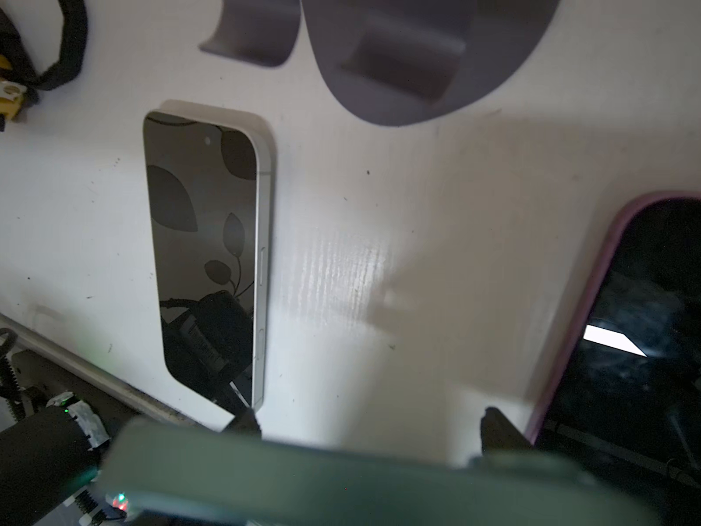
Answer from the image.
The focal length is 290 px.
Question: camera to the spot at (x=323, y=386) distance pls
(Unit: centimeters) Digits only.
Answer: 15.3

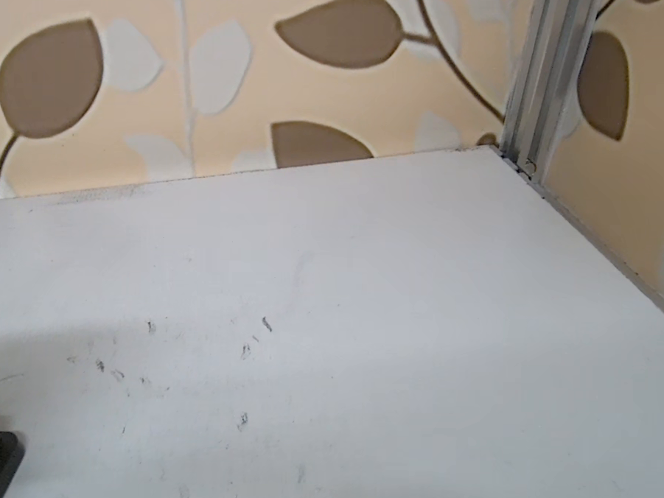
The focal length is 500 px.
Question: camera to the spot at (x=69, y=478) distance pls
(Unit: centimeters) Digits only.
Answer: 20.4

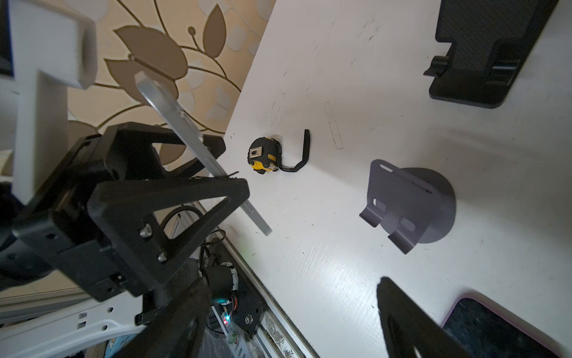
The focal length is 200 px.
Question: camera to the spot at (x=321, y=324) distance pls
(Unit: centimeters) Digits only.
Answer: 27.8

